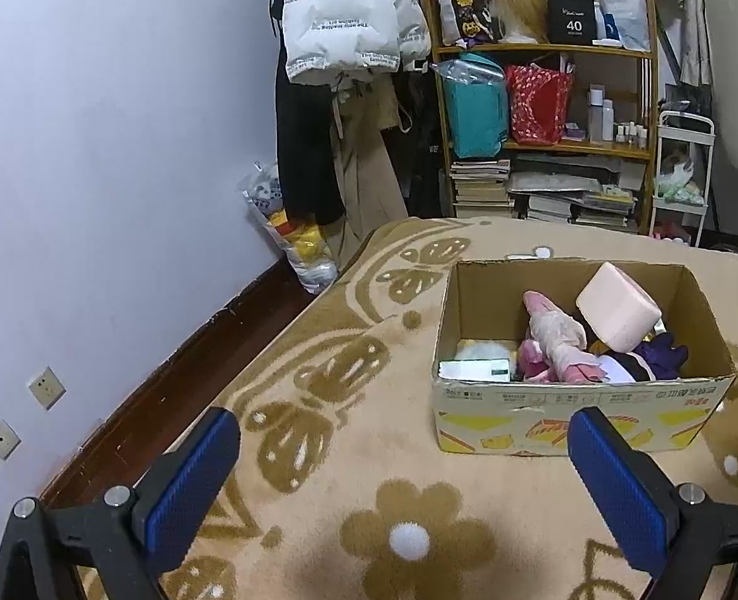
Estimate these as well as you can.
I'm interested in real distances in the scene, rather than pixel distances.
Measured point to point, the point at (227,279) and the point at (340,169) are 52.8 cm apart.
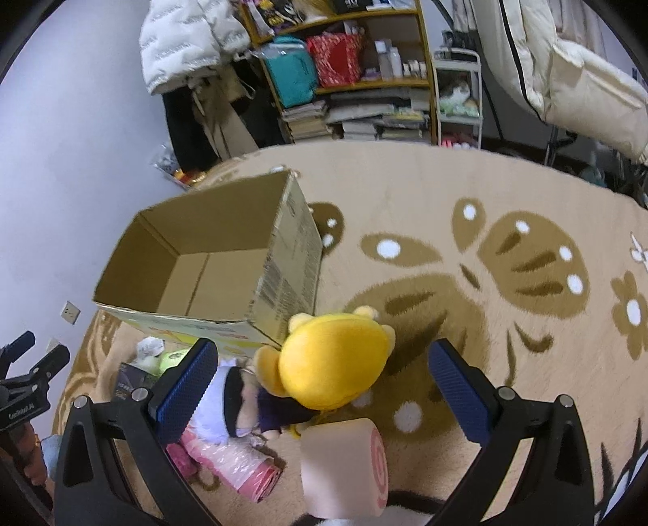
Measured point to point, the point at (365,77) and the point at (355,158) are 77.3 cm apart.
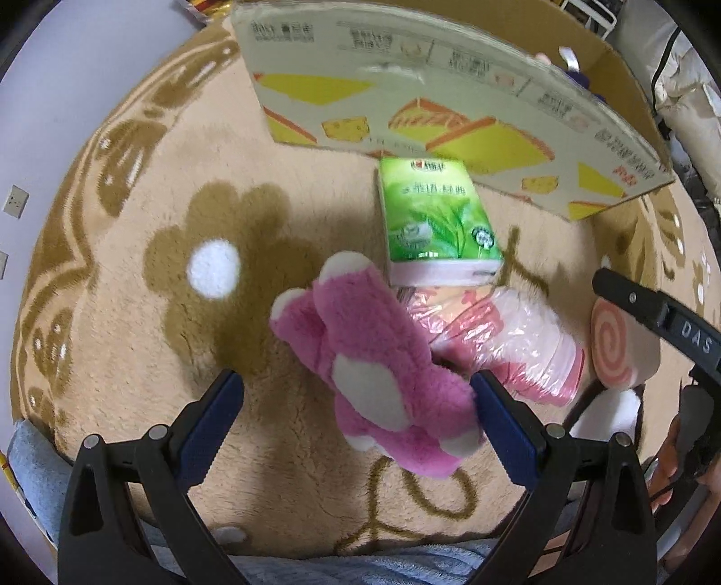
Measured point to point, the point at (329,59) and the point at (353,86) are 2.0 cm apart.
